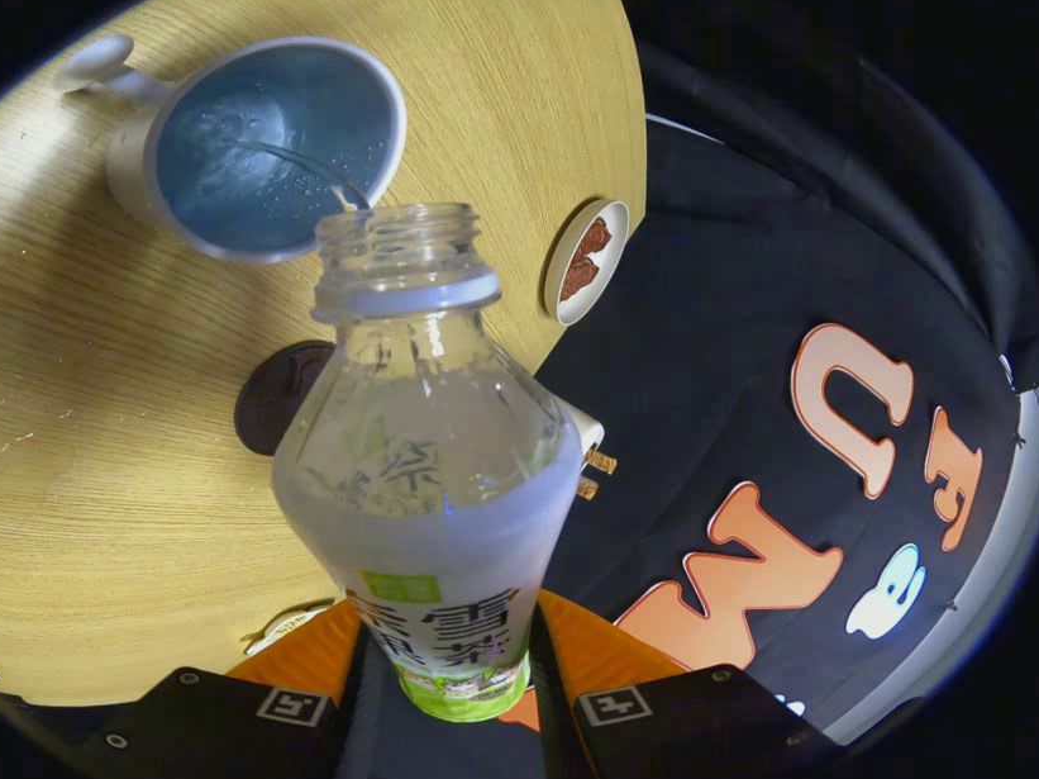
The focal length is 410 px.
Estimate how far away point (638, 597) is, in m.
0.529
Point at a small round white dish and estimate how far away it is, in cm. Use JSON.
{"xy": [608, 210], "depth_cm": 40.6}
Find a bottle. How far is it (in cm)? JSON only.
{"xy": [428, 457], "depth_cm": 6.8}
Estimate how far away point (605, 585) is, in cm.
55.1
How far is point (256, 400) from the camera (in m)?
0.253
